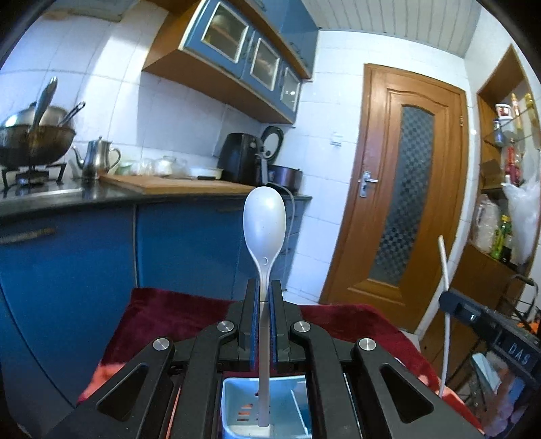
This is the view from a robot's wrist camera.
**Question:** what is distance of the surface at (x=242, y=189) to the camera
**Answer:** The surface at (x=242, y=189) lies at roughly 763 millimetres from the camera.

**Question:** From where this photo was taken, how far away is the surface at (x=276, y=309)?
**Answer:** Looking through the camera, the surface at (x=276, y=309) is about 92 millimetres away.

**Question:** Calculate the distance from the surface at (x=407, y=276) to the surface at (x=440, y=233).
**Answer:** The 3D distance between the surface at (x=407, y=276) and the surface at (x=440, y=233) comes to 393 millimetres.

